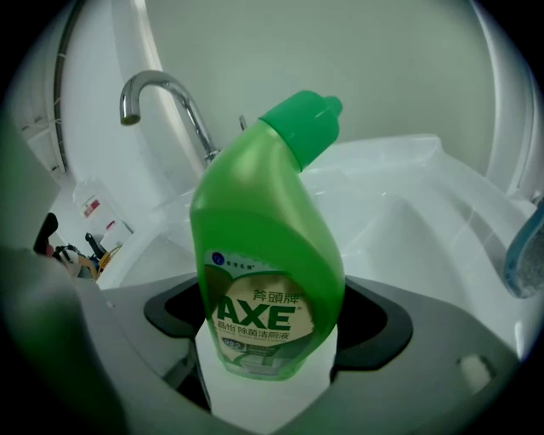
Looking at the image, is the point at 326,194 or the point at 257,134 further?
the point at 326,194

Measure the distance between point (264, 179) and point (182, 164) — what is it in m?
0.51

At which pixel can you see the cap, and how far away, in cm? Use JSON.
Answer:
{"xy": [302, 127], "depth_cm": 7.0}

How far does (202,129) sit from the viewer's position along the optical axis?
185 millimetres

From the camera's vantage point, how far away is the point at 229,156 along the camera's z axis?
0.07 meters

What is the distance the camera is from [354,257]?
207 mm

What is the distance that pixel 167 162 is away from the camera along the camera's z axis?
0.35 m

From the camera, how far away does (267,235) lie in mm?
64

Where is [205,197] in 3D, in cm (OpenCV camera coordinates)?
(-3.7, -0.9, 6.7)

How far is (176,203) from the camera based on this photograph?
0.38 meters

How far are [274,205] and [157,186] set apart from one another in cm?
52.1

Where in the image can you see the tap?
(184,97)

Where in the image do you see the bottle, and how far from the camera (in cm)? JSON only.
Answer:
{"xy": [268, 255], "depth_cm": 6.5}

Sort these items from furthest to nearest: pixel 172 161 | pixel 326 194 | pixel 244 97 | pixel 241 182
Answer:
pixel 172 161
pixel 244 97
pixel 326 194
pixel 241 182

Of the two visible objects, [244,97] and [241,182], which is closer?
[241,182]

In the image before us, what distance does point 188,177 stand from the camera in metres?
0.43

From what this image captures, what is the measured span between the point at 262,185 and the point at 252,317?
0.09 metres

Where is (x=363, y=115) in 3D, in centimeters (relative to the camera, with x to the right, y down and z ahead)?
(25.7, -27.6, 25.9)

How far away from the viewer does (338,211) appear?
0.641ft

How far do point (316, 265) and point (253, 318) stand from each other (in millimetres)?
57
